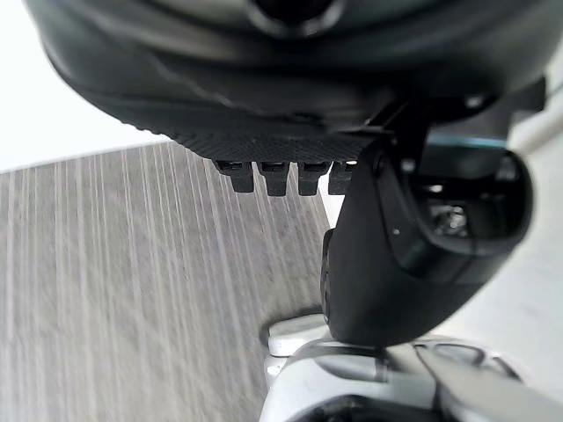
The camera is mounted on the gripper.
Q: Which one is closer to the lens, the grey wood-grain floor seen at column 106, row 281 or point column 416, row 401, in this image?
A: point column 416, row 401
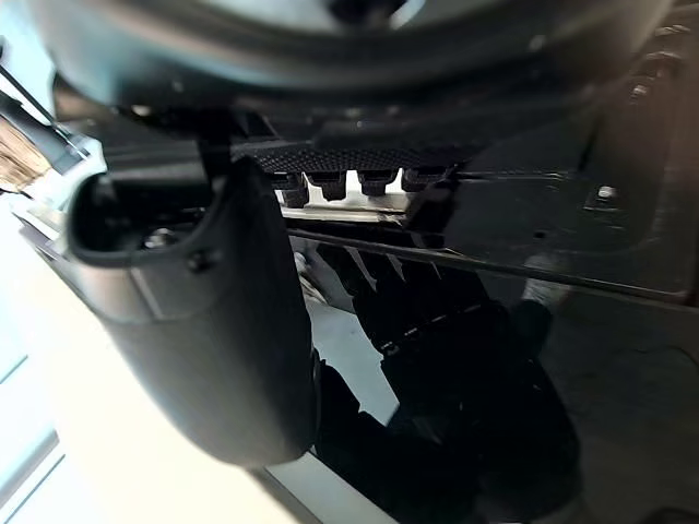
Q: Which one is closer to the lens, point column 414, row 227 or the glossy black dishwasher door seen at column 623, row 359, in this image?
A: point column 414, row 227
